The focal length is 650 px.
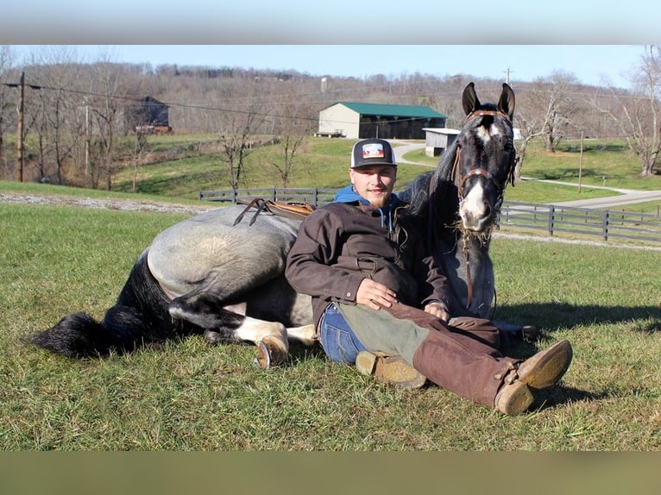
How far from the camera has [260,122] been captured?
1670 inches

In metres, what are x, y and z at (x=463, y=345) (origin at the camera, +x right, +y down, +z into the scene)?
(0.70, 0.51, 3.41)

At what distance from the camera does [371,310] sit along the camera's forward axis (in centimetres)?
389

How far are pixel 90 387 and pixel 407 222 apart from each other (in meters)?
2.27

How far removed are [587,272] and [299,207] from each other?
707cm

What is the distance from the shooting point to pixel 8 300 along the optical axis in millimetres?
5859

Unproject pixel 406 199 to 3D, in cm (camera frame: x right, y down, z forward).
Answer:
(59, -37, 500)

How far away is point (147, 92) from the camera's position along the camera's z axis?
162 ft

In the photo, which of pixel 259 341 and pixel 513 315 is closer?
pixel 259 341

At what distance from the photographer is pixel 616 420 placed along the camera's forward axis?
343 centimetres

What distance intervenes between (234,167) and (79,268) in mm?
35661

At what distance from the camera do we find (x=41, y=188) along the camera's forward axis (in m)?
27.4

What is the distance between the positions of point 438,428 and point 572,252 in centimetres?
1260

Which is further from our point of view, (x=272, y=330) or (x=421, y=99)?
(x=421, y=99)

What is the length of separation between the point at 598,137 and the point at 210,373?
208 ft

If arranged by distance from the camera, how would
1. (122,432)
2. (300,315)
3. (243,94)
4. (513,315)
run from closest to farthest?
(122,432) → (300,315) → (513,315) → (243,94)

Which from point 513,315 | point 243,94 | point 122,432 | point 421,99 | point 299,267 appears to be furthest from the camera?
point 421,99

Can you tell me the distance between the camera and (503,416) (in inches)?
134

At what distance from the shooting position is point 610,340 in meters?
5.21

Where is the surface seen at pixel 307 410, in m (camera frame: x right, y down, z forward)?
(-0.12, 0.86, 3.45)

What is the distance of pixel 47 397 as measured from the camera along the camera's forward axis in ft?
11.7

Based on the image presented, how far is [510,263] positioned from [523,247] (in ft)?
14.5

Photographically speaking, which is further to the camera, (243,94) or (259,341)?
(243,94)
